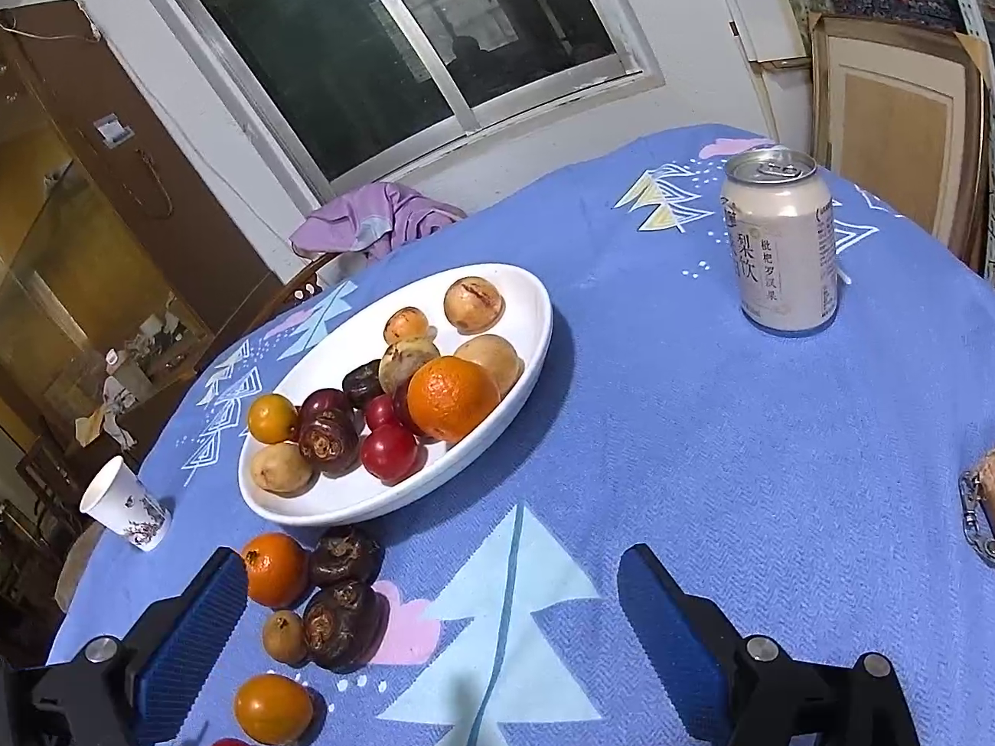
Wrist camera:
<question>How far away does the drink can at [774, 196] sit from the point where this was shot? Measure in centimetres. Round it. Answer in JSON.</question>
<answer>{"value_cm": 16}</answer>
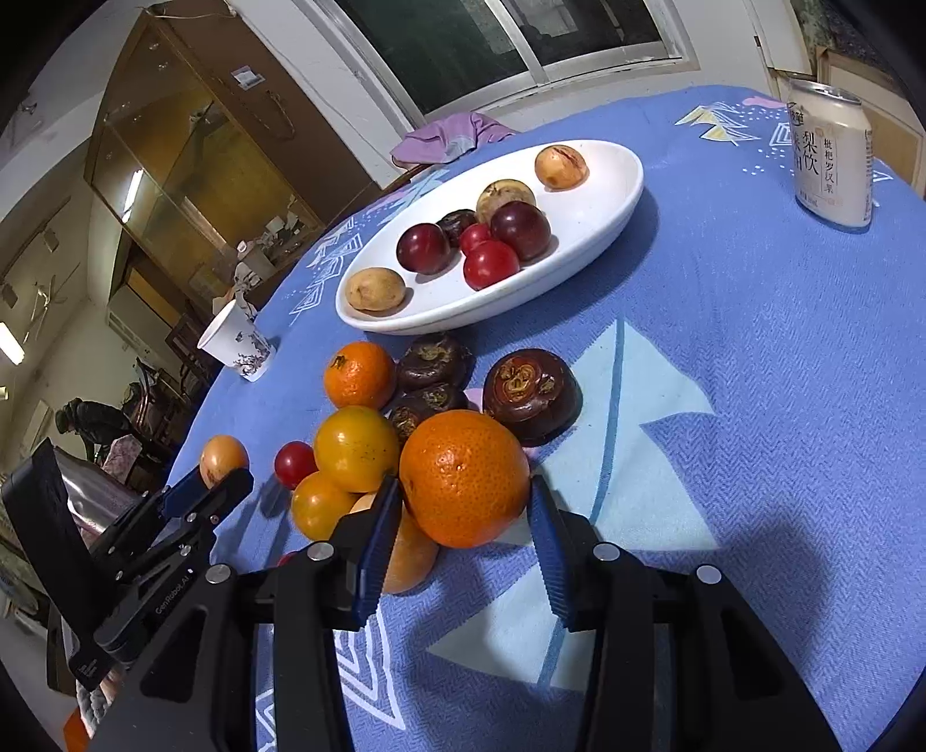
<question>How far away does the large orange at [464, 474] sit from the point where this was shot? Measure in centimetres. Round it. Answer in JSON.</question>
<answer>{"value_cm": 10}</answer>
